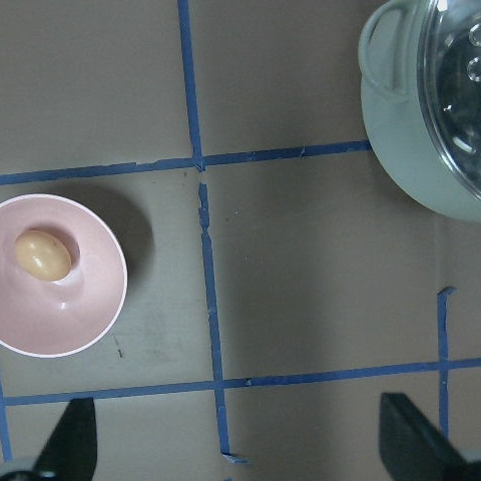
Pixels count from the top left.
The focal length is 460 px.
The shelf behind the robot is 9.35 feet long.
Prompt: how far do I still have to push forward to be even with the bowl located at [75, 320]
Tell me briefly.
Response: The bowl located at [75, 320]: 30.3 cm.

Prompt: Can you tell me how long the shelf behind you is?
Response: 9.35 feet

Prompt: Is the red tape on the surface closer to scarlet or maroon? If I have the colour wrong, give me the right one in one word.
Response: Blue

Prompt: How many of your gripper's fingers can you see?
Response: I can see two gripper fingers.

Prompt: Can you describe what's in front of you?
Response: I'm looking down at a grey surface marked with a grid of tape. On the left is a pink bowl holding a tan, egg-shaped object, and at the top right is part of a pale green pot with a clear lid. My dark gripper is at the bottom edge.

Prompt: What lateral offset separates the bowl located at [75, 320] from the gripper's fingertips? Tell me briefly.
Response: 13.6 cm left to line up with the bowl located at [75, 320].

